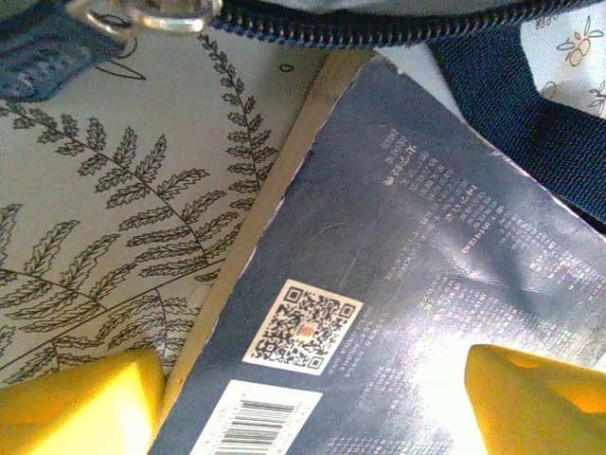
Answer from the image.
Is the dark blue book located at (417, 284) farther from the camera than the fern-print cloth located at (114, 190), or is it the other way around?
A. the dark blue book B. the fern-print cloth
A. the dark blue book
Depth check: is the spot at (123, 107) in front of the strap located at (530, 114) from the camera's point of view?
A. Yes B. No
A. Yes
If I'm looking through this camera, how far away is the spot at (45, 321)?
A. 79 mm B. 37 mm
A. 79 mm
